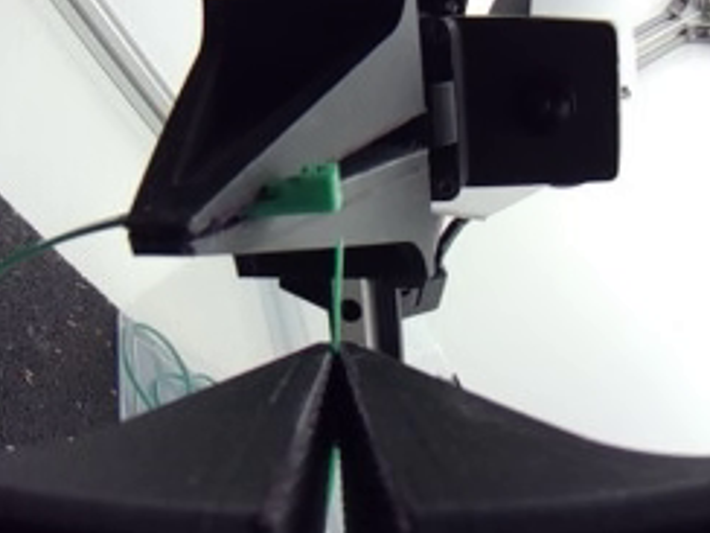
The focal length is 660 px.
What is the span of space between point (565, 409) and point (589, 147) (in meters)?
0.546

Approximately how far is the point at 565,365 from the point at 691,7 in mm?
571

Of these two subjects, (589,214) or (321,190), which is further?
(589,214)

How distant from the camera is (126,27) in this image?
69.7 cm

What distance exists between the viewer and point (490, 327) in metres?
0.755

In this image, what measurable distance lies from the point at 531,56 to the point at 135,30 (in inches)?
25.89

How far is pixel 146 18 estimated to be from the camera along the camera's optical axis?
698mm

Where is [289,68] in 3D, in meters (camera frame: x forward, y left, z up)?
(0.129, 0.013, 0.040)

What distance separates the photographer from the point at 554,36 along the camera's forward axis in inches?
6.27

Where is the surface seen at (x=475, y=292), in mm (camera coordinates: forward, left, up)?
(795, -146, -33)

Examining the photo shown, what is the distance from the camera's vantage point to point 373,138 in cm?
12.3

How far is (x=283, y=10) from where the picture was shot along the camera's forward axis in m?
0.135

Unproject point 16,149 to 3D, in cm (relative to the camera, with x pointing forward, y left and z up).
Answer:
(43.4, 24.8, 8.0)

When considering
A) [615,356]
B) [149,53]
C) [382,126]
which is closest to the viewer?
[382,126]

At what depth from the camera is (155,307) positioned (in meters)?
0.549

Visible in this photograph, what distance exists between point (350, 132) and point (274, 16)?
0.133ft

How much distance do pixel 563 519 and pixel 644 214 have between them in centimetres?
79.0

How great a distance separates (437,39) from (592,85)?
0.043 metres

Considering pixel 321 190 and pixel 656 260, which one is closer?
pixel 321 190

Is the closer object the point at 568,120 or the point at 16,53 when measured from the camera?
the point at 568,120

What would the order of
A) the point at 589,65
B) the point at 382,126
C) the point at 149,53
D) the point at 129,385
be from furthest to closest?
1. the point at 149,53
2. the point at 129,385
3. the point at 589,65
4. the point at 382,126

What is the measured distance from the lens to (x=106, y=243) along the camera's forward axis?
51.3cm

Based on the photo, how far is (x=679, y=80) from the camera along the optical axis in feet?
2.774
